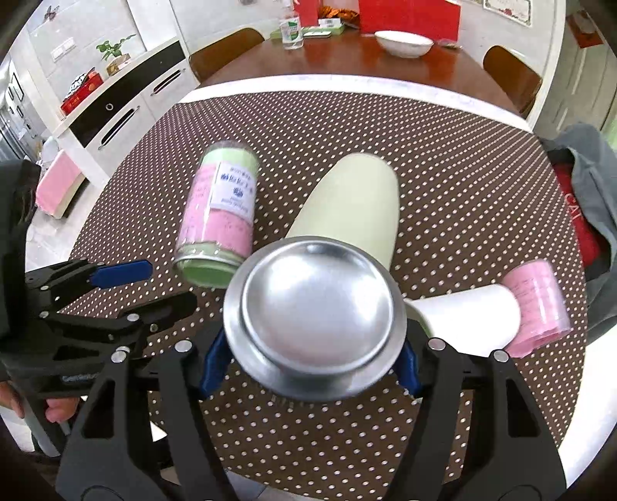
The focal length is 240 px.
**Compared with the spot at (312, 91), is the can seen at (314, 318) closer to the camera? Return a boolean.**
true

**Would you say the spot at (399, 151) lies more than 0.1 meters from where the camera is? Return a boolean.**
true

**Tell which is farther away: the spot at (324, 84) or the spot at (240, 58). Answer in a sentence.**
It would be the spot at (240, 58).

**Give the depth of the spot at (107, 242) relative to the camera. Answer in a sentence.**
It's about 0.259 meters away.

